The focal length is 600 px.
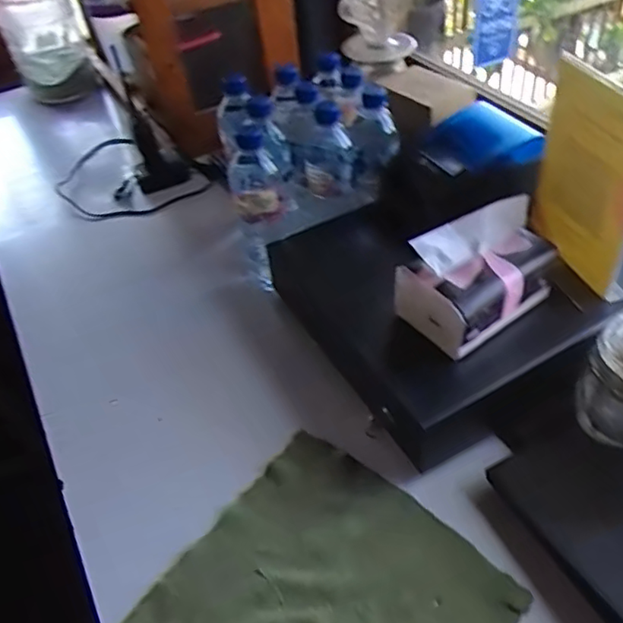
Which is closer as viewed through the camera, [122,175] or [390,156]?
[390,156]

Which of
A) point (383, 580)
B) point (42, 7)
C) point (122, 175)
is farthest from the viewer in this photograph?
point (42, 7)

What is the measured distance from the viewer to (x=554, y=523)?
0.536 metres

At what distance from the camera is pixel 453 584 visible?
0.522m

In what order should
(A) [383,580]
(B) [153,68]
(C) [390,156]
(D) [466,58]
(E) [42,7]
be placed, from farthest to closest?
(D) [466,58] → (E) [42,7] → (B) [153,68] → (C) [390,156] → (A) [383,580]

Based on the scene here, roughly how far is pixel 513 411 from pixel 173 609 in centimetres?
37.3

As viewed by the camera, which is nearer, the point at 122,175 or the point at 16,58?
the point at 122,175

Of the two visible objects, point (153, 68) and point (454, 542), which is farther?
point (153, 68)

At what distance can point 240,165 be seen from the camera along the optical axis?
2.410ft

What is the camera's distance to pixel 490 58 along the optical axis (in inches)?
81.13

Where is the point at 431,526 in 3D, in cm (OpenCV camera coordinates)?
(11.4, 20.3, 56.1)

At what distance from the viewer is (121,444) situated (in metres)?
0.849

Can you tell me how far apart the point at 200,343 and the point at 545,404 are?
0.446m

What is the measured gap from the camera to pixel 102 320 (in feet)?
2.795

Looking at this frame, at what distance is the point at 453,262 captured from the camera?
0.585 meters

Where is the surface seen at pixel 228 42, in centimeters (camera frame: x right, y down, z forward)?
(-13.8, -44.8, 101.0)

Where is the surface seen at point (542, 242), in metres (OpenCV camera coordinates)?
(0.236, -0.070, 0.599)

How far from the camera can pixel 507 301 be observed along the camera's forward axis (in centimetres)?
57.6

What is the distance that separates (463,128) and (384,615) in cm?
54.2

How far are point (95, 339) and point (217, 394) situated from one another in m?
0.182

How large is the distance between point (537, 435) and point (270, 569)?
0.295 meters

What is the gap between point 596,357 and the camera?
55.2 centimetres
